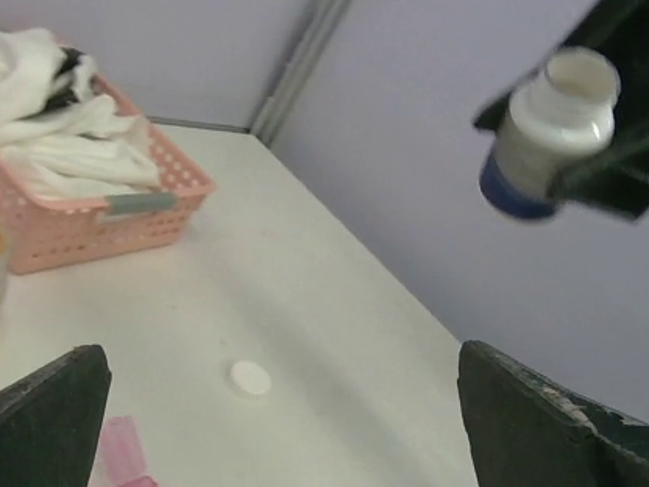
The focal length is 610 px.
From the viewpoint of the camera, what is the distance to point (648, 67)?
0.336 m

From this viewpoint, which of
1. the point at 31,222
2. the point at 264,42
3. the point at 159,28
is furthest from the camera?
the point at 264,42

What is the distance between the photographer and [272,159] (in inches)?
38.08

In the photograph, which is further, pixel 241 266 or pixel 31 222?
pixel 241 266

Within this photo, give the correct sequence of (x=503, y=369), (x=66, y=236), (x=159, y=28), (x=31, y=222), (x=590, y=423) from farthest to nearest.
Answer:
(x=159, y=28) > (x=66, y=236) > (x=31, y=222) > (x=503, y=369) > (x=590, y=423)

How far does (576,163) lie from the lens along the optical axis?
0.299m

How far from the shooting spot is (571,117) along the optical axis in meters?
0.286

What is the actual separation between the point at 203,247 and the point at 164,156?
10.6 centimetres

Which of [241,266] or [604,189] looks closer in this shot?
[604,189]

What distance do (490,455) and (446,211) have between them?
30.37 inches

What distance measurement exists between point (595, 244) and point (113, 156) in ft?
1.884

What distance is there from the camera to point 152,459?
41.7 cm

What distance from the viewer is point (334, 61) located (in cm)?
97.7

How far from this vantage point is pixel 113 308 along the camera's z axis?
1.699 feet

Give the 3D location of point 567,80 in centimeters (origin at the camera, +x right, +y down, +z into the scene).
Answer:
(10.9, -7.3, 28.4)

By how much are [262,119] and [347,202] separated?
21.2cm

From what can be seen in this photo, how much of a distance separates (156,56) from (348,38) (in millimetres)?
301

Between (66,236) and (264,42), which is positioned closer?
(66,236)

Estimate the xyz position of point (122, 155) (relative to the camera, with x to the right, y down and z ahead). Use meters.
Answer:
(-0.198, -0.086, 0.589)

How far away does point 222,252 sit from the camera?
2.231 feet

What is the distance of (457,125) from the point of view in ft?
2.831

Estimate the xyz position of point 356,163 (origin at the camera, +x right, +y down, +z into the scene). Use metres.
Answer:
(0.049, -0.125, 0.965)

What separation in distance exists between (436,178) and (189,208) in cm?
40.7
